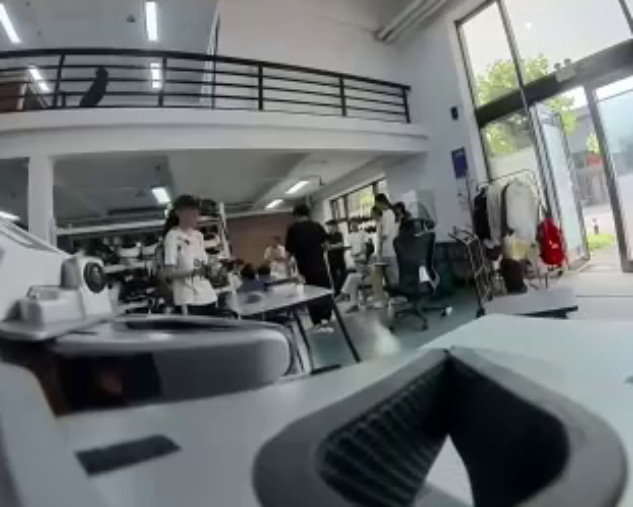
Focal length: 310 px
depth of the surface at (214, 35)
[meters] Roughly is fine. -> Approximately 3.75 meters.
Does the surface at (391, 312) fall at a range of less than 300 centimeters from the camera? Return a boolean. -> False
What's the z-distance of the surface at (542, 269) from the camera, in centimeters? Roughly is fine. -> It's 304 centimeters away.
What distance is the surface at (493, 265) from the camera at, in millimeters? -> About 3585 millimeters from the camera.
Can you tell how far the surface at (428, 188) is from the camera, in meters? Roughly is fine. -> Around 4.67 meters.
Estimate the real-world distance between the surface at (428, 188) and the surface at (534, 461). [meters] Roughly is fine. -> I'd say 5.04 meters.
